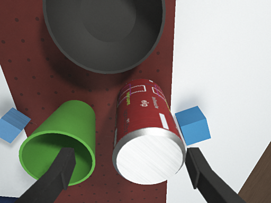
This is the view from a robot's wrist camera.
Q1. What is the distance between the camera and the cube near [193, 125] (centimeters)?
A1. Close to 26.1 centimeters.

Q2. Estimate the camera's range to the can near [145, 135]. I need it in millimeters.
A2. That's 157 millimeters.

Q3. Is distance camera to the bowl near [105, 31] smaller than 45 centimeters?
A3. yes

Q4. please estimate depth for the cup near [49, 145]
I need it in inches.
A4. It's 9.9 inches away.

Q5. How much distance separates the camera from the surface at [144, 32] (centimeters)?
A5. Approximately 22.1 centimeters.

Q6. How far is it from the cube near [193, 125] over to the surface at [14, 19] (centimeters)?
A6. About 25.4 centimeters, straight-line.

